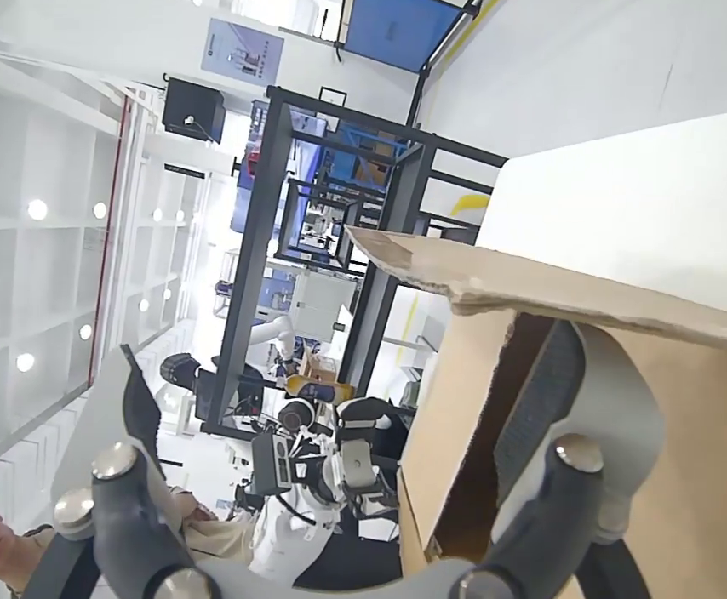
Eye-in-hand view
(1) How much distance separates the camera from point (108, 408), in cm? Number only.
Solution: 9.0
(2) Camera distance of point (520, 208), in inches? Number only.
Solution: 26.1
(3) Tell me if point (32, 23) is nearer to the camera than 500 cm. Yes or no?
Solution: yes
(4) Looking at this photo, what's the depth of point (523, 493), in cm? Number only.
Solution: 7.7
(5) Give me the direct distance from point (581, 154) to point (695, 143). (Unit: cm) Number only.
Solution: 18.1
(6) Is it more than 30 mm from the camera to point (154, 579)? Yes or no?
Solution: yes
